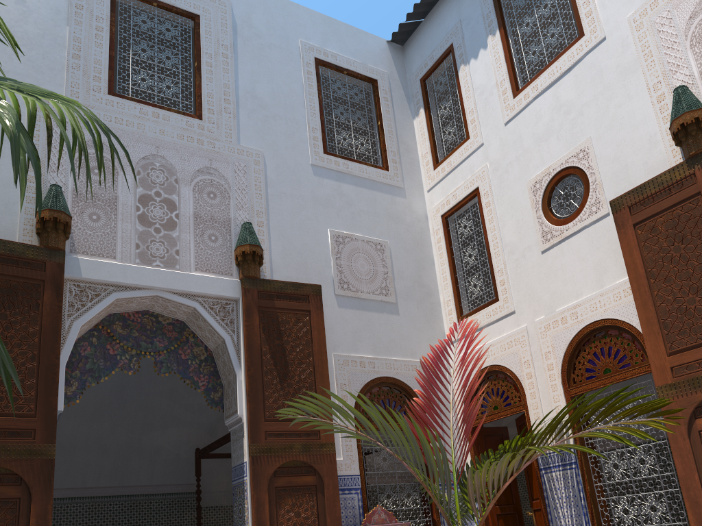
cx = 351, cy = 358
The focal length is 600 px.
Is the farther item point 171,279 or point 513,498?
point 513,498

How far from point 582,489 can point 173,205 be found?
10.5 feet

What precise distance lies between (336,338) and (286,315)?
459 millimetres

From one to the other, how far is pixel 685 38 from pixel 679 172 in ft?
2.59

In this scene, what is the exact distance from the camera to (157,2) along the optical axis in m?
4.46

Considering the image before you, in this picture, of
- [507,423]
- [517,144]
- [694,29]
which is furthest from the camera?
[507,423]

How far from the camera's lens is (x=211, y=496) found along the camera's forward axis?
615 cm

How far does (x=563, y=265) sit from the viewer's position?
3935mm

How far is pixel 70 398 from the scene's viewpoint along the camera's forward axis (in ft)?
11.8

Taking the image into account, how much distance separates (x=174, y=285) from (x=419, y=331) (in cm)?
195

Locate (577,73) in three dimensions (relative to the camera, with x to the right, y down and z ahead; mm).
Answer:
(1491, -1872, 3953)

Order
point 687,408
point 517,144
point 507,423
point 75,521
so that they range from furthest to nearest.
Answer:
point 507,423
point 75,521
point 517,144
point 687,408

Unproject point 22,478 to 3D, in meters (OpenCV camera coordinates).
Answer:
(-1.65, 0.61, 3.02)

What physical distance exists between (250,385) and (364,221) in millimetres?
1804

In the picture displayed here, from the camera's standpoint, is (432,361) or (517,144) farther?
(517,144)

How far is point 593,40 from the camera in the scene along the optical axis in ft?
12.6

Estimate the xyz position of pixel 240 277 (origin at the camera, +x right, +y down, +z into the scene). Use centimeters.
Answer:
(-75, -55, 408)

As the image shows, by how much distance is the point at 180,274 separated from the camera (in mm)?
3873

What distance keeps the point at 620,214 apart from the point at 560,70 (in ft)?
4.19

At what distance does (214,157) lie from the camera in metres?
4.30

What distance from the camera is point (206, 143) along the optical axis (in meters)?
4.30

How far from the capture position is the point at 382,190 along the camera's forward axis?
16.6 feet
